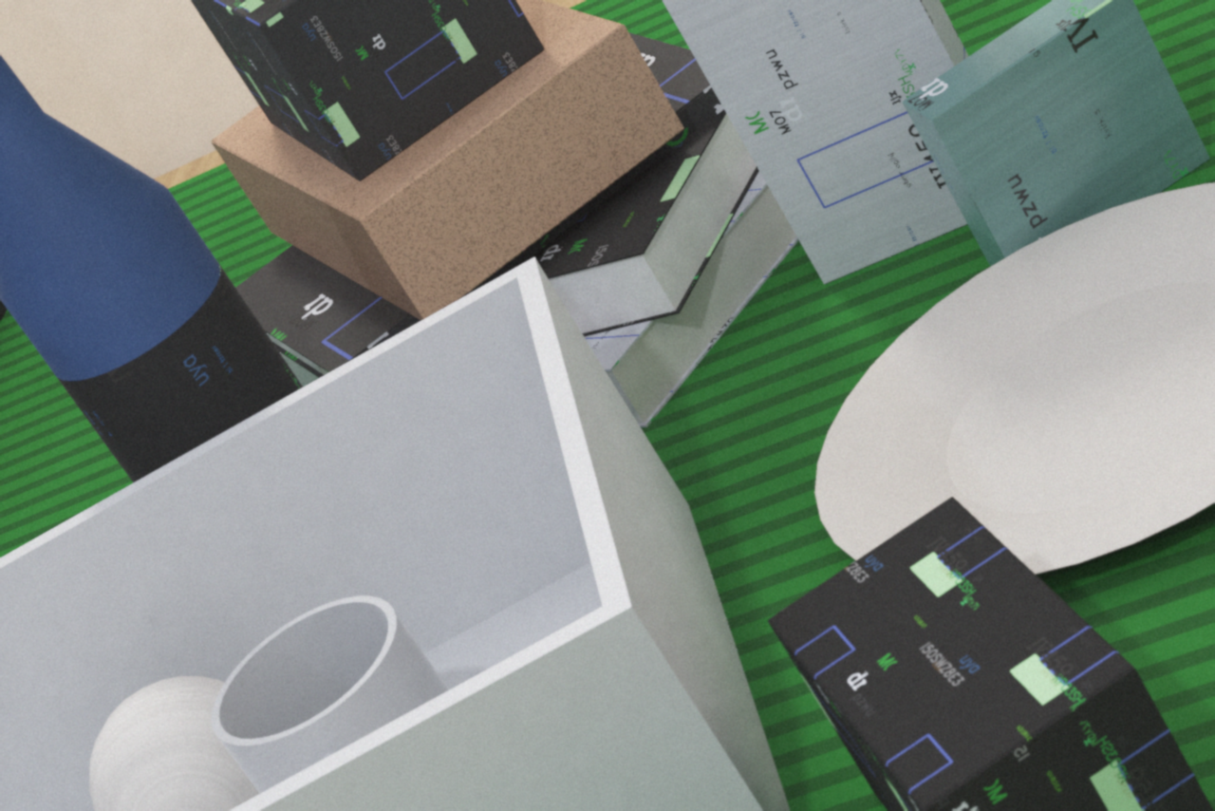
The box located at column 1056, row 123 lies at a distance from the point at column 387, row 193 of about 26.5 cm.
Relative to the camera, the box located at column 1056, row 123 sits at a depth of 112.4 cm.
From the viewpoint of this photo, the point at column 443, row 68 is 121.4 cm away.
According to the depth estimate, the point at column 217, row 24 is 127.3 cm from the camera.
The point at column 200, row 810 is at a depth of 104.7 cm.
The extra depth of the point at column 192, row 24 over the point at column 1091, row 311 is 257.5 cm.
